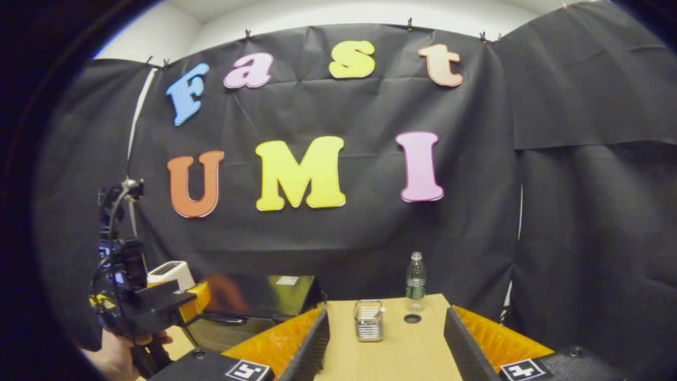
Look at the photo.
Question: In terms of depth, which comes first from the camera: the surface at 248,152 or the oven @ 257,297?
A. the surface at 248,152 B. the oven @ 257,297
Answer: B

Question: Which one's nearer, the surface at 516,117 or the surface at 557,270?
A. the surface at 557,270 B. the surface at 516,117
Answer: A

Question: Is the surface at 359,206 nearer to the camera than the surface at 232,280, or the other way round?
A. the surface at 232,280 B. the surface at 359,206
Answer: A

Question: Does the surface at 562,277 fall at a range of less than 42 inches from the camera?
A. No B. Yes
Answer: B

